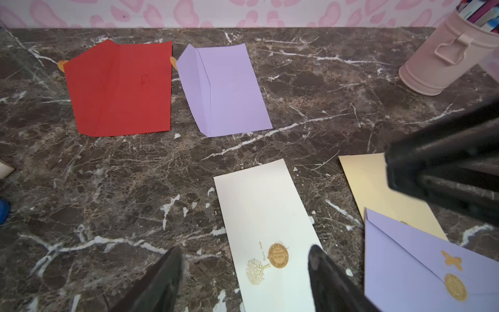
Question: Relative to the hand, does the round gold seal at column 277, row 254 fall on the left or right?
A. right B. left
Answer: A.

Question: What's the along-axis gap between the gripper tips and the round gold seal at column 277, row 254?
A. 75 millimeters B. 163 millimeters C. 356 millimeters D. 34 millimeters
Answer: A.

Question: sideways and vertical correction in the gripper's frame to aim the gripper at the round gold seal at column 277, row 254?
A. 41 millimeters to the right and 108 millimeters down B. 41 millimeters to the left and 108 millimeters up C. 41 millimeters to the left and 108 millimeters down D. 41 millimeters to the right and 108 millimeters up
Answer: A.

